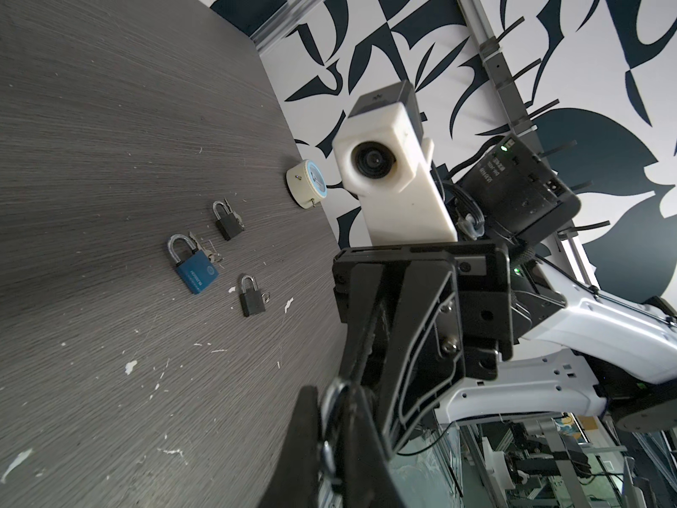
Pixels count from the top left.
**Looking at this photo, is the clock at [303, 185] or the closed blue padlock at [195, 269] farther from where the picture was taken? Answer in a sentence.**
It's the clock.

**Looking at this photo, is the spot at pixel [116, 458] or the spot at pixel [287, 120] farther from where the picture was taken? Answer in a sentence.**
It's the spot at pixel [287, 120].

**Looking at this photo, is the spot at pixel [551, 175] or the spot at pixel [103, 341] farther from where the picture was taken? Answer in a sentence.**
It's the spot at pixel [103, 341].

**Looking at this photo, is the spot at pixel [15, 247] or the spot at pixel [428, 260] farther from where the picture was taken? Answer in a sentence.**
It's the spot at pixel [15, 247].

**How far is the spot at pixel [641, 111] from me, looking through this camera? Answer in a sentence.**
I'd estimate 0.525 m.

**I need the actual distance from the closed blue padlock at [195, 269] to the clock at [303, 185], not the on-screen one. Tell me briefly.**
0.303 m or so.

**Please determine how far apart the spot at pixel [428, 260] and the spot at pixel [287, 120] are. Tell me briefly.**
Around 0.717 m.

